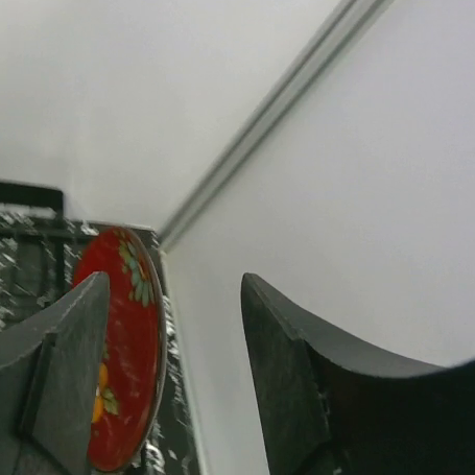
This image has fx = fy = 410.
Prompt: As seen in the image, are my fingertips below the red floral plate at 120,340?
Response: No.

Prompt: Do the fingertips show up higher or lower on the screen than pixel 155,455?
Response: Higher.

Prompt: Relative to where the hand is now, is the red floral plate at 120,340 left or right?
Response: Left.

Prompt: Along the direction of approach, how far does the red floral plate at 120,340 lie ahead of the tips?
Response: 3.7 centimeters.

